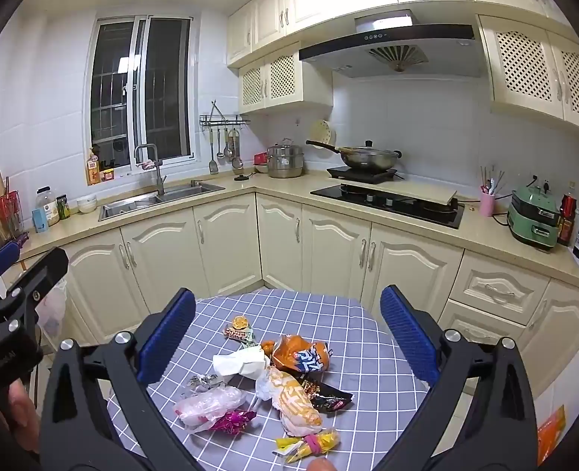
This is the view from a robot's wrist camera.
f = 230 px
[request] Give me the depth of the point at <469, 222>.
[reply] 77cm
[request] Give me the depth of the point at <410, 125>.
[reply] 111cm
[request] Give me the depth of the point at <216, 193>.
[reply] 129cm
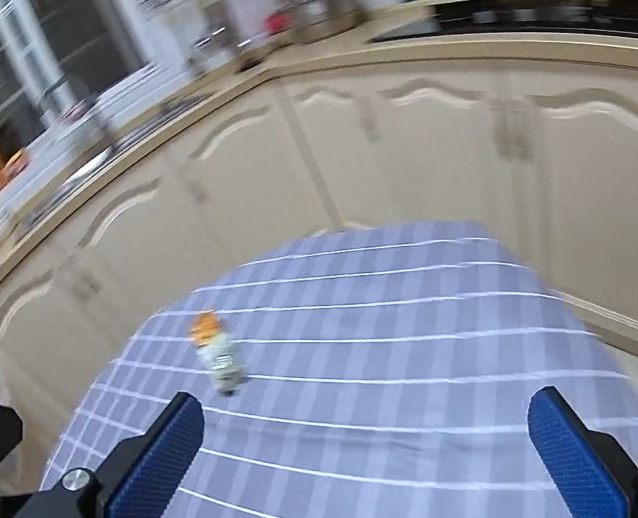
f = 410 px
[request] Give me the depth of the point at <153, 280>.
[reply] 120cm
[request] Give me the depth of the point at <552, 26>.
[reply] 59cm
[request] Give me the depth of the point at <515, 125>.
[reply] 71cm
